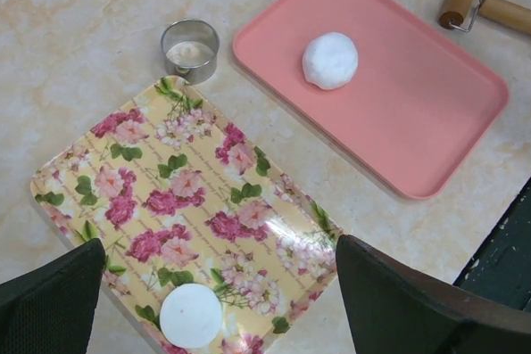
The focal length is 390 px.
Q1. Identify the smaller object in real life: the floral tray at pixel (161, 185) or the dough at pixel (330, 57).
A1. The dough.

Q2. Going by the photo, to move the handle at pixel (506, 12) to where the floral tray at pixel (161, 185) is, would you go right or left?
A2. Left.

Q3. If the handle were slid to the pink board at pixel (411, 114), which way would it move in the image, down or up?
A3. Down.

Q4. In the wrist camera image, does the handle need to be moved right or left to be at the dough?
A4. Left.

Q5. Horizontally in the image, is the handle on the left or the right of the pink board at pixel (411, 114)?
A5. Right.

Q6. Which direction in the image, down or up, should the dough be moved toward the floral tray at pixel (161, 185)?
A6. Down.

